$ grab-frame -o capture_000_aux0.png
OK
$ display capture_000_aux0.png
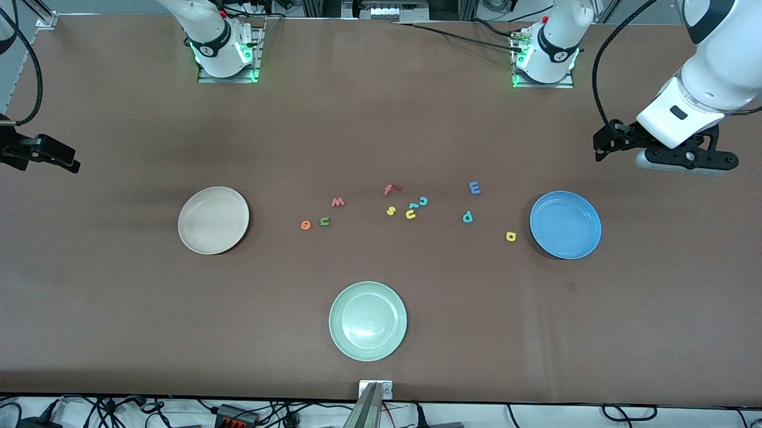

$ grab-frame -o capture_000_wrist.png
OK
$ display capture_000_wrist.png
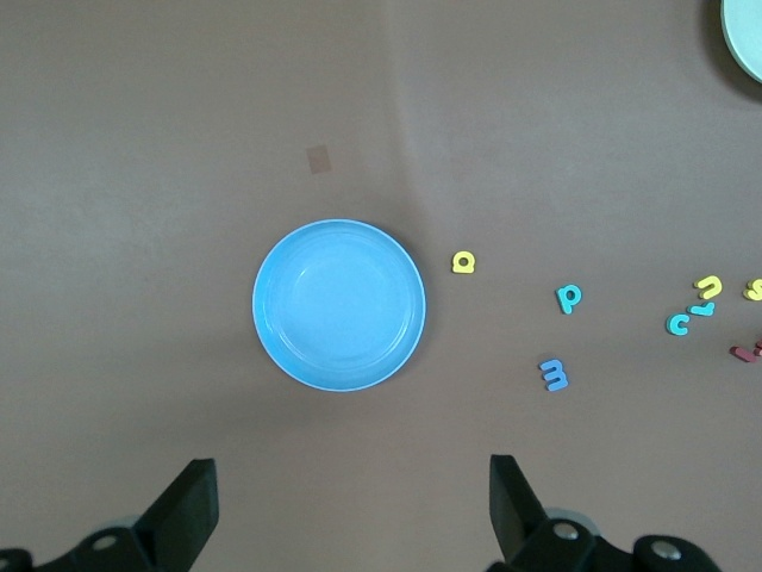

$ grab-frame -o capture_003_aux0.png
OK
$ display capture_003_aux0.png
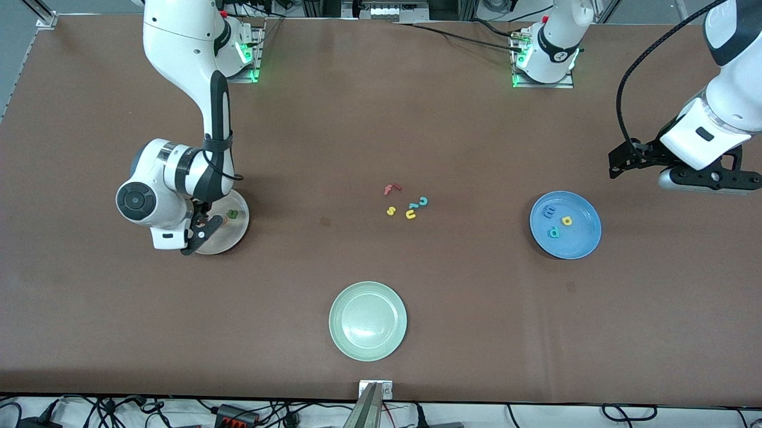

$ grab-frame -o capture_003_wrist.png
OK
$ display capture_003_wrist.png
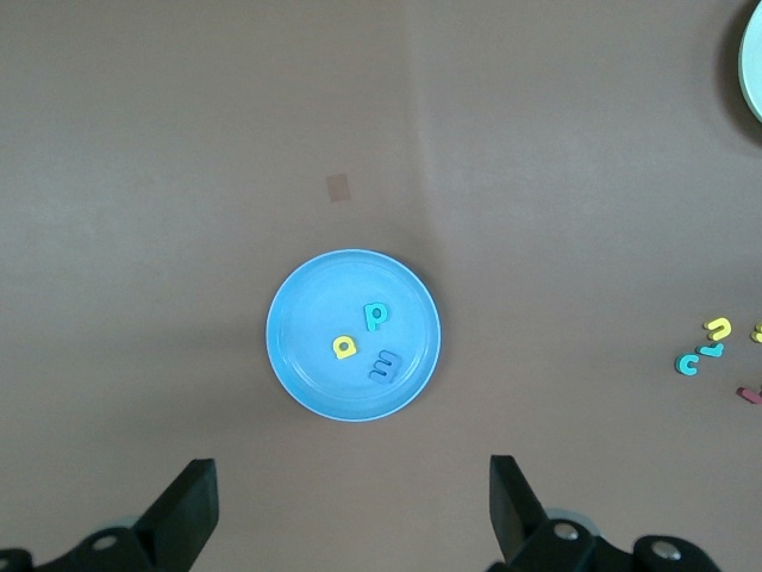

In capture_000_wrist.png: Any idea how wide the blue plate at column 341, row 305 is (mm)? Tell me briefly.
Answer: About 198 millimetres across.
